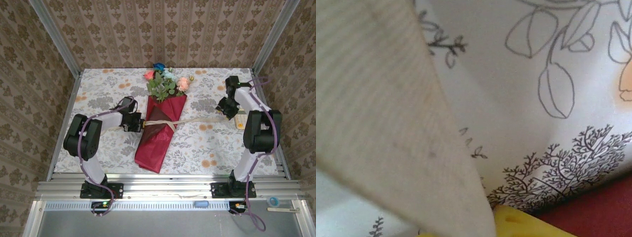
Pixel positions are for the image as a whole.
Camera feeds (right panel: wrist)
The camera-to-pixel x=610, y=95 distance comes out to 0.069 m.
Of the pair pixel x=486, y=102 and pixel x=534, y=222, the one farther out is pixel x=534, y=222.
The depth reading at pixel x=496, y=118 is 0.060 m.
